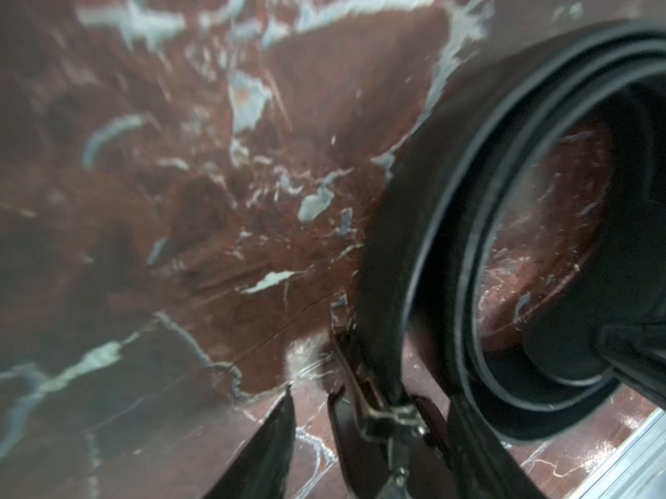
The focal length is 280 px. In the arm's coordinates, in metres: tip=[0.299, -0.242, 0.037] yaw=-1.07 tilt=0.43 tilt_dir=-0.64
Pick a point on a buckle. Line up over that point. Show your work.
Buckle: at (388, 415)
Where the gripper would land: (372, 406)
Offset right in the picture ≈ -0.003 m
Offset up in the picture ≈ 0.015 m, ignoring height (the point only appears below the landing spot because of the viewpoint)
Picture right, in the arm's axes = (cos(yaw), sin(yaw)) = (cos(-1.07), sin(-1.07)) = (0.480, -0.877)
Picture up, in the arm's axes = (-sin(yaw), cos(yaw)) = (0.877, 0.480)
Move = offset right × picture right + offset up × picture up = -0.003 × (0.480, -0.877) + 0.015 × (0.877, 0.480) = (0.012, 0.010) m
Target = tip + move = (0.299, -0.242) + (0.012, 0.010) = (0.311, -0.232) m
Distance to move = √(0.012² + 0.010²) = 0.016 m
Lined up already (within 0.02 m)? 0.016 < 0.02, so yes
